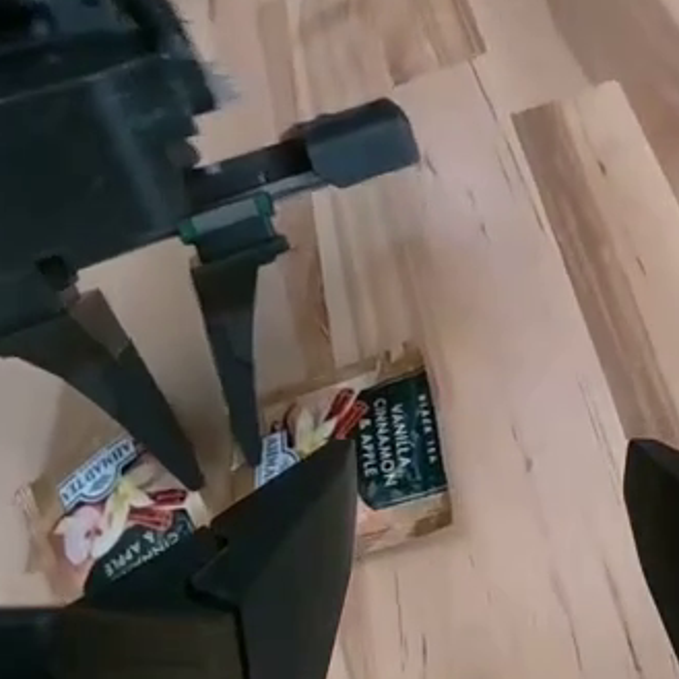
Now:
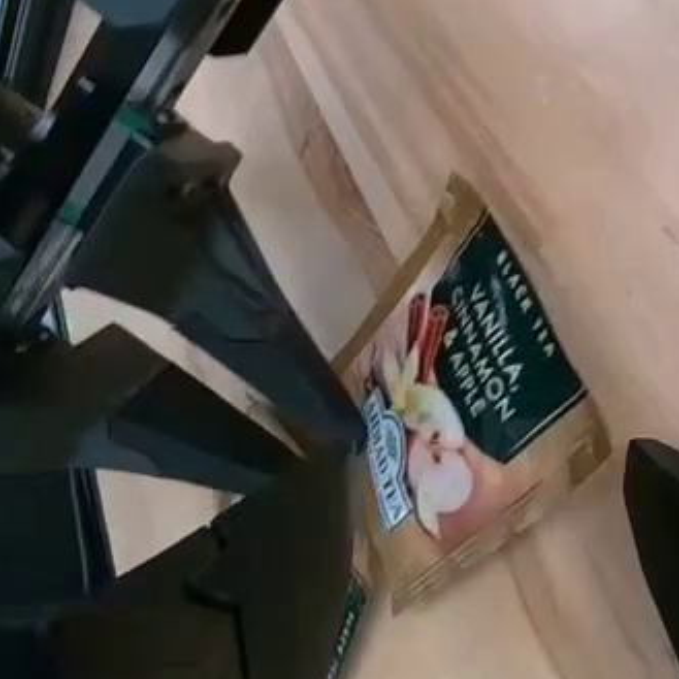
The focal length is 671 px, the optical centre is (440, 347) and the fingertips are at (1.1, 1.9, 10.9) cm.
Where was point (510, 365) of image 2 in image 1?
[403, 457]
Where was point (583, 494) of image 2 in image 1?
[414, 544]
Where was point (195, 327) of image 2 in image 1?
[218, 334]
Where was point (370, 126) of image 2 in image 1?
[353, 274]
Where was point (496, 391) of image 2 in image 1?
[388, 467]
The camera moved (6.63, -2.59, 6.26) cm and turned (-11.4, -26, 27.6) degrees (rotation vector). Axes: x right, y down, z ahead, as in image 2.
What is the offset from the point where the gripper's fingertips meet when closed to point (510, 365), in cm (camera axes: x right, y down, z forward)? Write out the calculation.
Match in image 1: (403, 457)
Lens distortion: small
With the camera's turn undone = (403, 457) rotated by (11.4, 26, -27.6) degrees = (738, 257)
Disparity in x = 738 - 510 = 228 px
Pixels from centre = 738 - 440 = 298 px
Depth = (focal length * move right - pixels from centre * move ahead) / disparity = (671 * 6.63 - 298 * 6.26) / 228 = (4448.73 - 1865.48) / 228 = 2583.25 / 228 = 11.3 cm
Right of the camera = (x - centre x) * depth / focal length = (510 - 440) * 11.3 / 671 = 1.2 cm
Down from the camera = (y - centre y) * depth / focal length = (365 - 347) * 11.3 / 671 = 0.3 cm
From the fingertips = (right, down, depth) - fingertips = (1.2, 0.3, 11.3) - (1.1, 1.9, 10.9) = (0.1, -1.6, 0.4) cm
If I closed now, would that point be between the fingertips? maybe
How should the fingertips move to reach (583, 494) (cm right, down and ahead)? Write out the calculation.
Match in image 1: (414, 544)
Lens distortion: small
With the camera's turn undone = (414, 544) rotated by (11.4, 26, -27.6) degrees = (793, 334)
Disparity in x = 793 - 583 = 210 px
Pixels from centre = 793 - 440 = 353 px
Depth = (focal length * move right - pixels from centre * move ahead) / disparity = (671 * 6.63 - 353 * 6.26) / 210 = (4448.73 - 2209.78) / 210 = 2238.95 / 210 = 10.7 cm
Right of the camera = (x - centre x) * depth / focal length = (583 - 440) * 10.7 / 671 = 2.3 cm
Down from the camera = (y - centre y) * depth / focal length = (494 - 347) * 10.7 / 671 = 2.3 cm
From the fingertips = (right, down, depth) - fingertips = (2.3, 2.3, 10.7) - (1.1, 1.9, 10.9) = (1.2, 0.4, -0.2) cm
If I closed now, would that point be between the fingertips? yes
